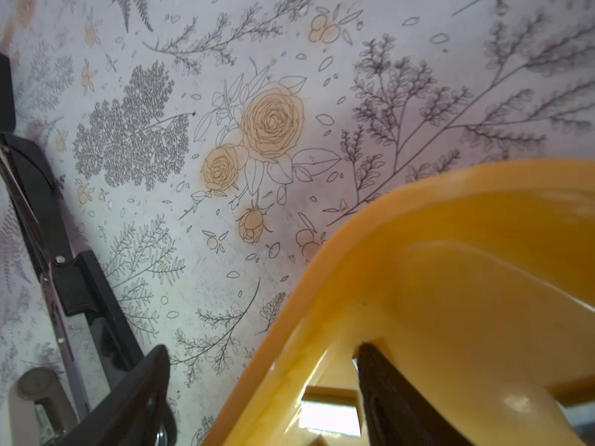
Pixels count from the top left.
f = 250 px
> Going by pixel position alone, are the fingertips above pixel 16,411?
Yes.
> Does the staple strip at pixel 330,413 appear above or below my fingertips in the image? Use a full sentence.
The staple strip at pixel 330,413 appears below the fingertips in the image.
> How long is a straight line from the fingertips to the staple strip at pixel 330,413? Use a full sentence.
The straight-line distance between the gripper tips and the staple strip at pixel 330,413 is 0.053 meters.
